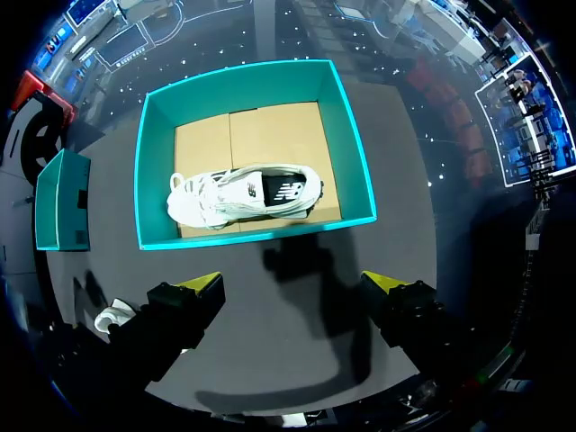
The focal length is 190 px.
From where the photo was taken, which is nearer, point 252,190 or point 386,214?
point 252,190

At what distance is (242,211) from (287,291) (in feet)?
0.665

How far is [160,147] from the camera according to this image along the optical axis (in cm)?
31.3

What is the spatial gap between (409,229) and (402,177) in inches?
5.06

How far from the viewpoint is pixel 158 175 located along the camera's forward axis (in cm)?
30.5

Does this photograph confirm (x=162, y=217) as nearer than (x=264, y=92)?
Yes

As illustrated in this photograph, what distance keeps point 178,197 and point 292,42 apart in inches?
21.87

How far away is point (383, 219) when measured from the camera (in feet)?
1.321

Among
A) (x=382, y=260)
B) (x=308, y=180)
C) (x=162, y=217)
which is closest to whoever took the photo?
(x=308, y=180)

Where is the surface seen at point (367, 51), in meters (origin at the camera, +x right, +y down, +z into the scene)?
(0.260, -0.538, 0.457)

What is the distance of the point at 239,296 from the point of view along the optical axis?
36.4 centimetres

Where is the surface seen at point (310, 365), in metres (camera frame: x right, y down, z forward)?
(0.044, 0.396, 0.354)

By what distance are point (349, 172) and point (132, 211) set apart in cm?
50.8

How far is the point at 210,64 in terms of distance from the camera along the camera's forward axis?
0.408 metres

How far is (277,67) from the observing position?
10.97 inches

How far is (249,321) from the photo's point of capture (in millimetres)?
359

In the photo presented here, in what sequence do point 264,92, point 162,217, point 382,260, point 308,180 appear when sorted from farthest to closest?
point 382,260
point 264,92
point 162,217
point 308,180

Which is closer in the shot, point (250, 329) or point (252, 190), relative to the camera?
point (252, 190)

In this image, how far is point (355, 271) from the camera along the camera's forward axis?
386mm

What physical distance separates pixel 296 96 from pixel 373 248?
382 mm

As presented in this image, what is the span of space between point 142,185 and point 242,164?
8.20 inches

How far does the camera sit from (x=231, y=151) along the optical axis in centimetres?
38.4

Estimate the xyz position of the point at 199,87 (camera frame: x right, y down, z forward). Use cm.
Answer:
(-17.9, -23.0, 28.3)
